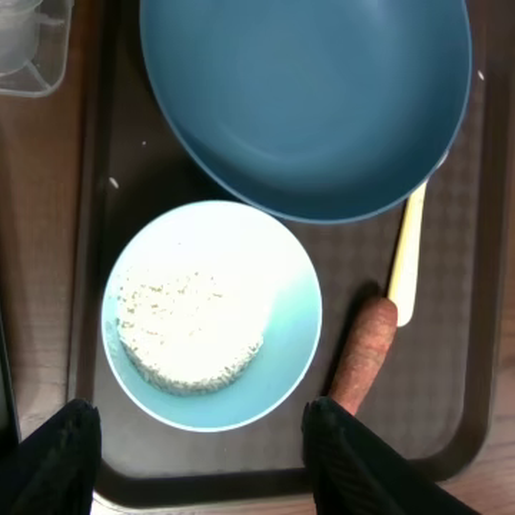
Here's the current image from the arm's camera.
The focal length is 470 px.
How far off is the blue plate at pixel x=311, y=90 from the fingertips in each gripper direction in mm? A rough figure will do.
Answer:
Right by 74mm, up by 37mm, forward by 249mm.
